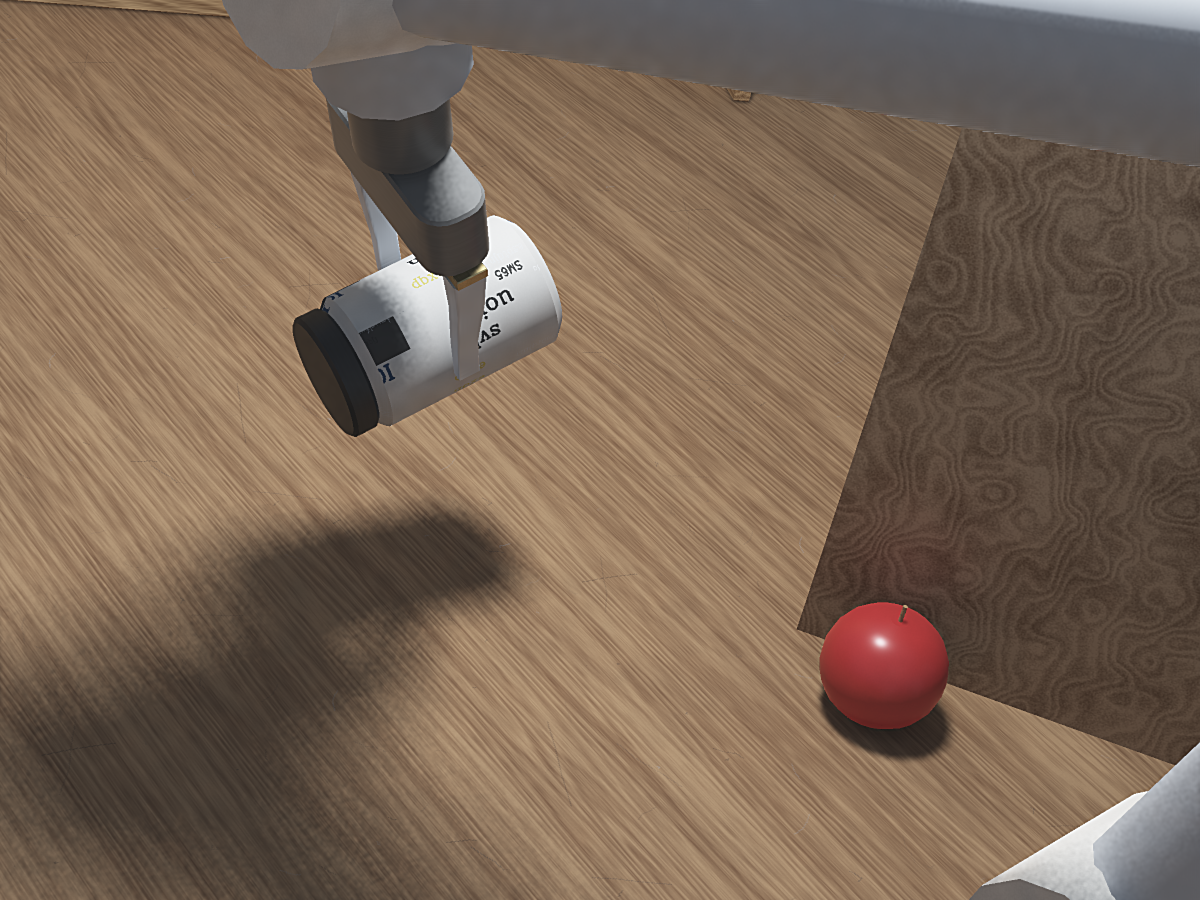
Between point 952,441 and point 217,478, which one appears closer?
point 952,441

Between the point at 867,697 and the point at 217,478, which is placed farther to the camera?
the point at 217,478

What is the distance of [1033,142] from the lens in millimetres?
1041

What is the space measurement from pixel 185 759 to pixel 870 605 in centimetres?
37.5

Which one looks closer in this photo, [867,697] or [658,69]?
[658,69]

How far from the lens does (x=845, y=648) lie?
114.5 cm

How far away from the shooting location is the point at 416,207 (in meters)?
0.964

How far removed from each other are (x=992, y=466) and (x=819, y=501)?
216 millimetres

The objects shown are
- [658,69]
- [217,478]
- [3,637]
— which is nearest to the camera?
[658,69]

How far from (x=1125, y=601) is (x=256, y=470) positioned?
19.65 inches

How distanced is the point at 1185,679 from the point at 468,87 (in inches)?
31.91

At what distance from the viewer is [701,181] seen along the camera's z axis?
1666mm

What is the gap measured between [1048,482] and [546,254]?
0.504 metres

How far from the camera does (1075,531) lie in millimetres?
1143

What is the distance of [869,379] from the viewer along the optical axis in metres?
1.474

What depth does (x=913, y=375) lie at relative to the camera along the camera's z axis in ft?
3.692

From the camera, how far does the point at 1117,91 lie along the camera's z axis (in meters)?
0.664

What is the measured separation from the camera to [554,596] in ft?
3.973

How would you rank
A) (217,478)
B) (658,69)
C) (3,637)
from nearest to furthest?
1. (658,69)
2. (3,637)
3. (217,478)

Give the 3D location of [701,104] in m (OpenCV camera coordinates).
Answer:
(0.084, -0.288, 1.780)

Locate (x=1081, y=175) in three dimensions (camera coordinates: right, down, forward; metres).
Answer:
(0.235, -0.134, 1.042)

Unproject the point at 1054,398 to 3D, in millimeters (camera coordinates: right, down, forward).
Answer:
(235, -27, 1107)

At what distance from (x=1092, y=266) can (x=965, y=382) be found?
0.095m
